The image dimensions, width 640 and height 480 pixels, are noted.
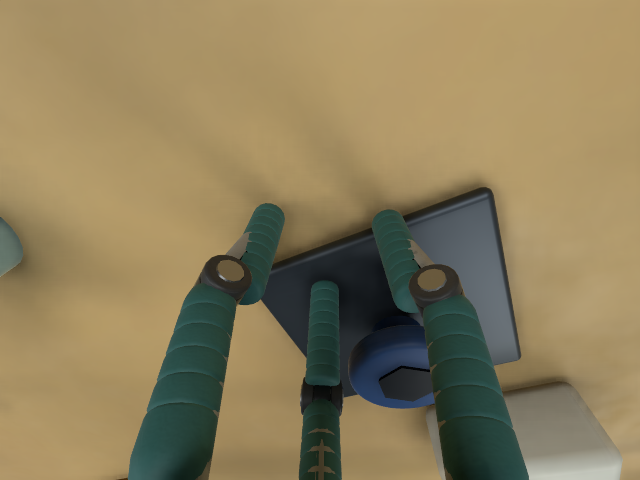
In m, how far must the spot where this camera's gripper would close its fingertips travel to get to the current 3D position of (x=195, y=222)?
0.07

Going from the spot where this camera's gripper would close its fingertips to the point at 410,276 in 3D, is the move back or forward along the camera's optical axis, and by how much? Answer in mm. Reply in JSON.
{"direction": "back", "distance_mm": 39}

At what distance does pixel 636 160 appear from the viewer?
12.0 centimetres

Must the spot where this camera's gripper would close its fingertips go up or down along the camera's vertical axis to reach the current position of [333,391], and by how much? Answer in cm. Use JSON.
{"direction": "down", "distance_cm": 4.9}

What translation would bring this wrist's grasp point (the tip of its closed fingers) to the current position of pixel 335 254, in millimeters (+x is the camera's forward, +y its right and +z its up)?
(12, 4, 3)

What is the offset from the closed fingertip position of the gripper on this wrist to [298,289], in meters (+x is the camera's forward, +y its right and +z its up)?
(0.026, -0.014, -0.016)

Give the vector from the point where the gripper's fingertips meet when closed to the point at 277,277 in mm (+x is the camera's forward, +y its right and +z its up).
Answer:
(22, -25, -10)

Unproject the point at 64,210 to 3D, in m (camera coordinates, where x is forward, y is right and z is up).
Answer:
(0.144, -0.124, 0.014)

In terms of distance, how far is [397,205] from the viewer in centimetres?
13.5

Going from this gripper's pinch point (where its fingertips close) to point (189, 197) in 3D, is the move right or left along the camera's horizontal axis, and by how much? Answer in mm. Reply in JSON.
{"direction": "left", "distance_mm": 64}

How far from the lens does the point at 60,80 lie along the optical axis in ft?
0.37

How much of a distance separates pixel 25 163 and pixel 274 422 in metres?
0.24

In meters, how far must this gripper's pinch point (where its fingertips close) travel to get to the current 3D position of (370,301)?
0.04

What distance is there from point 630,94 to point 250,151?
0.14m

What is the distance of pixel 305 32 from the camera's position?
0.10 m

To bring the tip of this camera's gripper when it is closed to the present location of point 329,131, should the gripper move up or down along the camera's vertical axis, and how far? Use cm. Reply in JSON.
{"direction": "up", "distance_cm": 5.3}

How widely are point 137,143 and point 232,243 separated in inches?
2.33

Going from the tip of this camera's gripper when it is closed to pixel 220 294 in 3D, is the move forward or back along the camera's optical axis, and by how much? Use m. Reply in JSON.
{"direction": "back", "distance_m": 0.052}

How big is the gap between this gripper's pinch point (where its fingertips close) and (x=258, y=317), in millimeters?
75

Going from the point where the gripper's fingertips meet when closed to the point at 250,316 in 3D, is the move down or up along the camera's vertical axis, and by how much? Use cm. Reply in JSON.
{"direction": "down", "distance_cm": 3.7}
